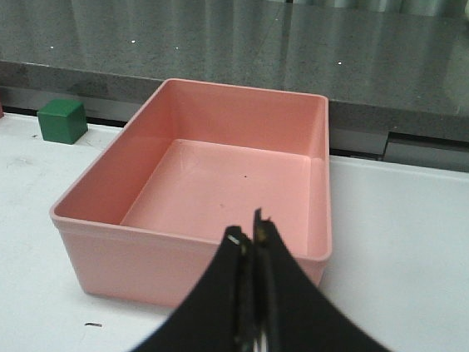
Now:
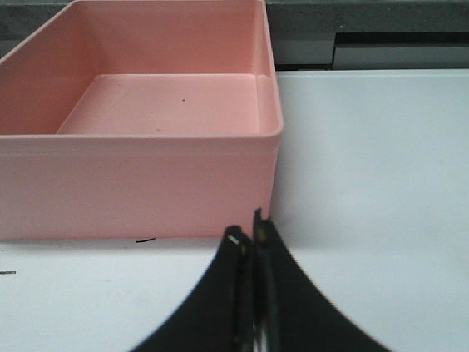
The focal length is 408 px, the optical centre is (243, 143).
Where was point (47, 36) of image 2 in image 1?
[144, 115]
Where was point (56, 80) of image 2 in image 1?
[145, 150]
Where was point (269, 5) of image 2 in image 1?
[331, 101]
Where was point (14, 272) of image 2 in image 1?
[100, 325]
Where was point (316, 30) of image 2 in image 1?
[371, 126]
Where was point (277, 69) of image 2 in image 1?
[331, 154]
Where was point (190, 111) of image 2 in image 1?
[250, 189]
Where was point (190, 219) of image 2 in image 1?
hidden
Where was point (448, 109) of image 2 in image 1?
out of view
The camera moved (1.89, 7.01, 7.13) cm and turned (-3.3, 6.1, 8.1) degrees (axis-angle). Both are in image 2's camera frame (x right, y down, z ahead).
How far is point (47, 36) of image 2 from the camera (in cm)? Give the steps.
Same point in image 1: (144, 115)
Lens distortion: small
With the camera's turn undone = (144, 115) rotated by (3.3, -6.1, -8.1) degrees = (91, 108)
Disparity in y = 108 - 36 = 72 px
Pixels from centre = 108 - 143 = -35 px
Depth = (focal length * move down - pixels from centre * move ahead) / disparity = (408 * 7.01 - (-35) * 7.13) / 72 = (2860.08 - (-249.55)) / 72 = 3109.63 / 72 = 43.2 cm
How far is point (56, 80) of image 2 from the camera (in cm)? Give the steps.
Same point in image 1: (145, 150)
Lens distortion: small
With the camera's turn undone = (145, 150) rotated by (3.3, -6.1, -8.1) degrees = (98, 144)
Disparity in y = 144 - 80 = 64 px
Pixels from centre = 144 - 143 = 1 px
Depth = (focal length * move down - pixels from centre * move ahead) / disparity = (408 * 7.01 - 1 * 7.13) / 64 = (2860.08 - 7.13) / 64 = 2852.95 / 64 = 44.6 cm
